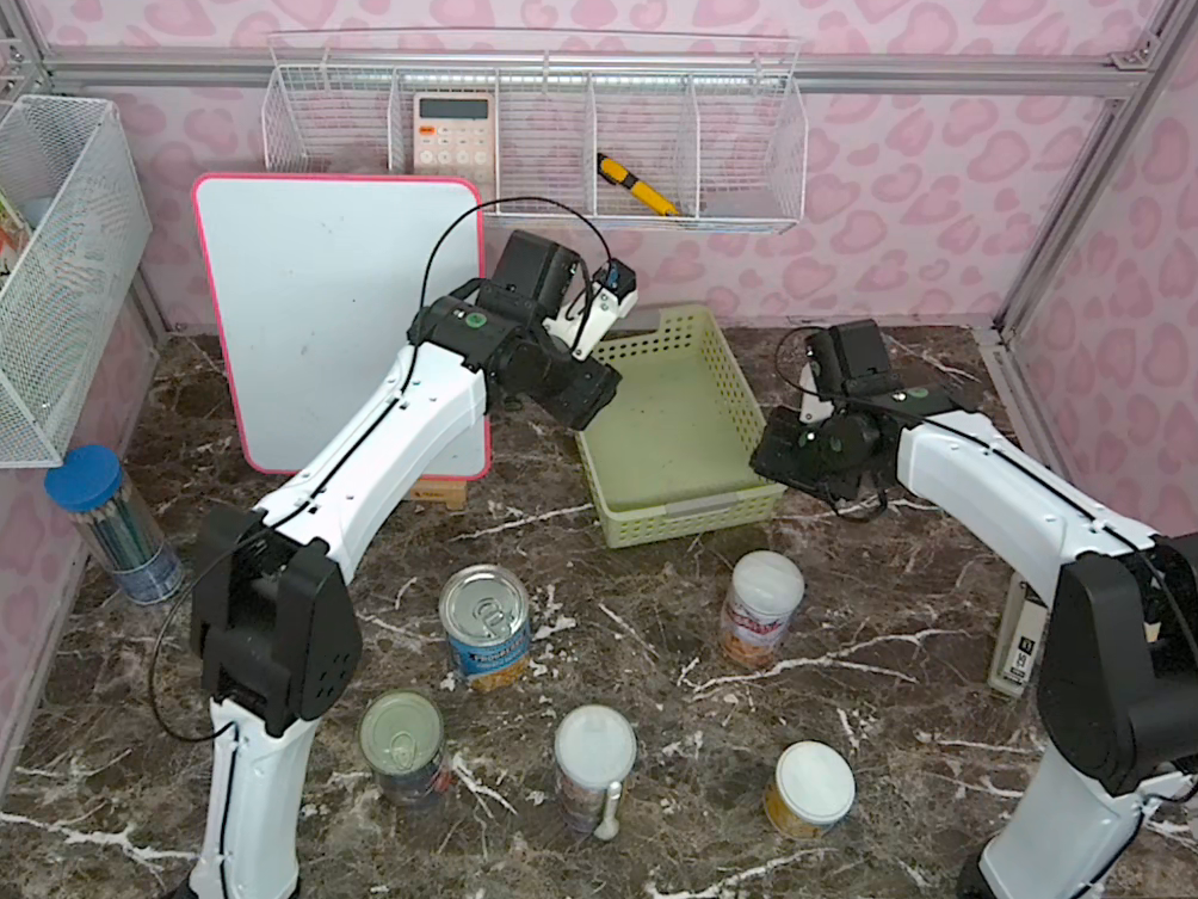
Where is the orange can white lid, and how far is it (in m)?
(810, 792), 0.777 m
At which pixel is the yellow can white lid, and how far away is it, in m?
(594, 745), 0.738 m
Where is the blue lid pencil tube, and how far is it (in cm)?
(90, 482), 83.0 cm
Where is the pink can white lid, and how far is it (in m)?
(767, 586), 0.849 m
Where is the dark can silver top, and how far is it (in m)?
(402, 733), 0.772 m
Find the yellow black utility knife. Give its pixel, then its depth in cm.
(615, 172), 101.0 cm
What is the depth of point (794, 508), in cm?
104.7
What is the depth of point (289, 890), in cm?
65.9
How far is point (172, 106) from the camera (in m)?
1.030
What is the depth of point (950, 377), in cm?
117.5
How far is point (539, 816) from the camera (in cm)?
83.4
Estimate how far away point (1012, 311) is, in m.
1.240
